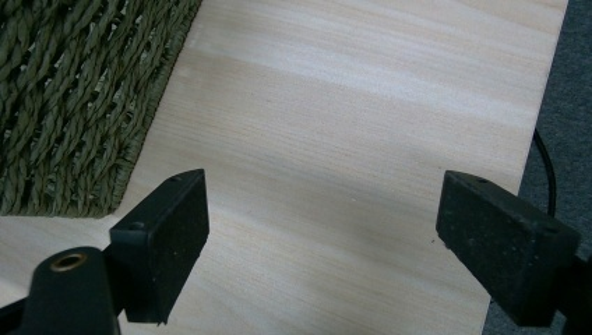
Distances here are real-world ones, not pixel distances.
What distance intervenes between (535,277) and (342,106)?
4.35 inches

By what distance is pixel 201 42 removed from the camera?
17.6 centimetres

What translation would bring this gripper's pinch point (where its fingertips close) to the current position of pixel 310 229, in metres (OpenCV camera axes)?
(-0.001, 0.024, 0.038)

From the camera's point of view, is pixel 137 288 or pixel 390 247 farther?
pixel 390 247

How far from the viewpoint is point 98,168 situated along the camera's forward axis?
14.6cm

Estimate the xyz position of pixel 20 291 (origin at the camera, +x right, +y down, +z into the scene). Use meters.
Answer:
(-0.157, 0.071, 0.172)

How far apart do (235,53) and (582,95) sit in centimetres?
100.1

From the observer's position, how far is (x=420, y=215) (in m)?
0.143

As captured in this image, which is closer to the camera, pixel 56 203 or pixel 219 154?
pixel 56 203

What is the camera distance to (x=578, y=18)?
2.681ft

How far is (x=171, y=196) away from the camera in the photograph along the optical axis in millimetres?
78

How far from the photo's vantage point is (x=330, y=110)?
0.516 ft

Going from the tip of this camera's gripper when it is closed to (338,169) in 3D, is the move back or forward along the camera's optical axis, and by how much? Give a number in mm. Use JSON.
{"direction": "forward", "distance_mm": 40}

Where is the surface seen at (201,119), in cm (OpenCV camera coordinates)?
(-5.2, -2.7, 16.9)

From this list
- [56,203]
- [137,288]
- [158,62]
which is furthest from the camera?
[158,62]

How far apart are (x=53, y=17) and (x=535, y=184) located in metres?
0.974

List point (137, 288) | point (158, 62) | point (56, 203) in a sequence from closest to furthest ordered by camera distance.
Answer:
point (137, 288)
point (56, 203)
point (158, 62)

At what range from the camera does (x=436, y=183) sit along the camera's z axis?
0.143m

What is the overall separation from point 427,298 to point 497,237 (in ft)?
0.258

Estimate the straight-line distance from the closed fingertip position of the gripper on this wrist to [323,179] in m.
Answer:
0.041

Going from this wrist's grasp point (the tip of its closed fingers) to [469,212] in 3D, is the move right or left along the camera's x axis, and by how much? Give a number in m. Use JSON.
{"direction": "right", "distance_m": 0.039}

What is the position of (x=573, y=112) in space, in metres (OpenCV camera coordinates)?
(0.721, -0.142, 0.782)

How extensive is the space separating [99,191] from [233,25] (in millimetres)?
115

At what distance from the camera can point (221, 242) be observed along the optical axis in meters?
0.157

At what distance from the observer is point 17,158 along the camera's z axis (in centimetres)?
11.1

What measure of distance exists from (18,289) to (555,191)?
1006mm

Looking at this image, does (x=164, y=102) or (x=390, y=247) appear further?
(x=164, y=102)
